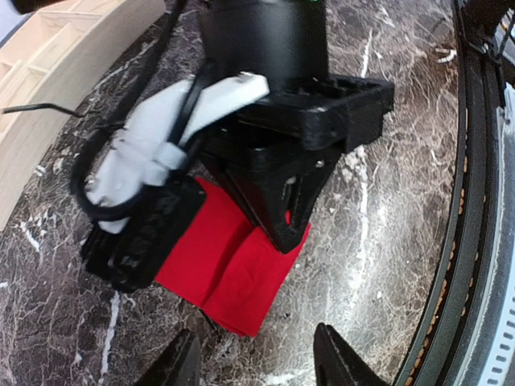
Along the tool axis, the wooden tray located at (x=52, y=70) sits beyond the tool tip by 15 cm.
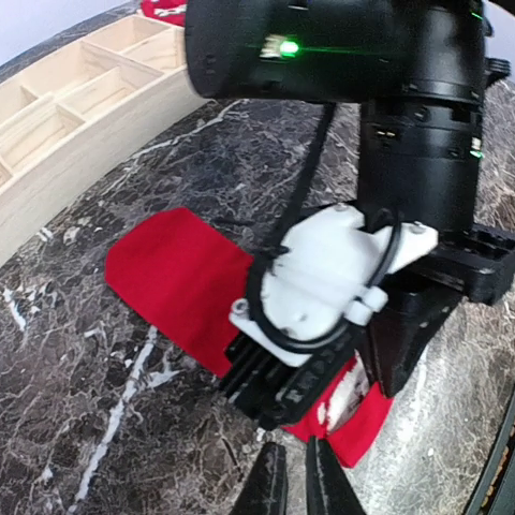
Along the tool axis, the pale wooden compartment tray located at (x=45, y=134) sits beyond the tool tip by 23 cm.
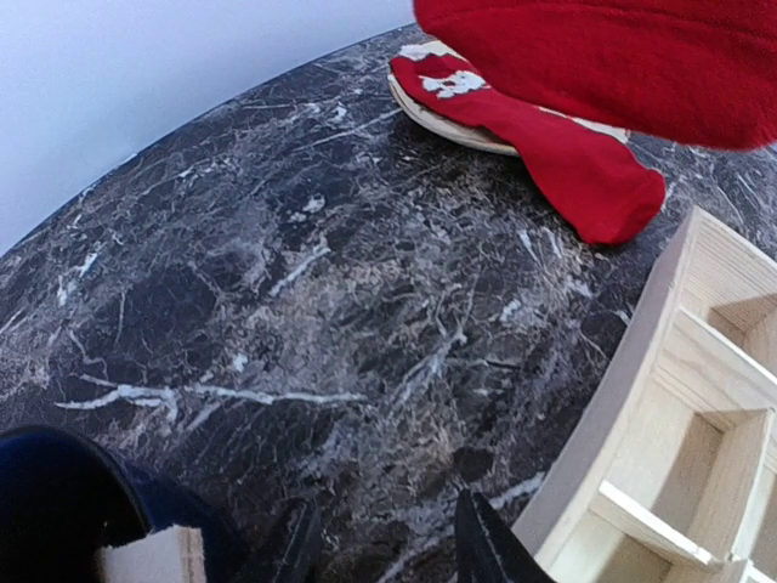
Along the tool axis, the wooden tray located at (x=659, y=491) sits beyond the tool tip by 4 cm.
